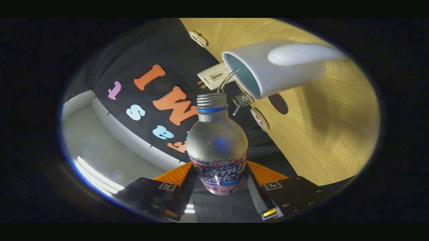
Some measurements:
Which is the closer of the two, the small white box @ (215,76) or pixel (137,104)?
the small white box @ (215,76)
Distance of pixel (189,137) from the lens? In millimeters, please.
105 mm
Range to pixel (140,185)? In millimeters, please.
63 mm
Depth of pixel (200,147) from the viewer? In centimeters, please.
9.6 cm
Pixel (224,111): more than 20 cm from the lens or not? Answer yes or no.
no
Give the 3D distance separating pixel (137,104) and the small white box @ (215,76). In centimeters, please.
81.2 cm
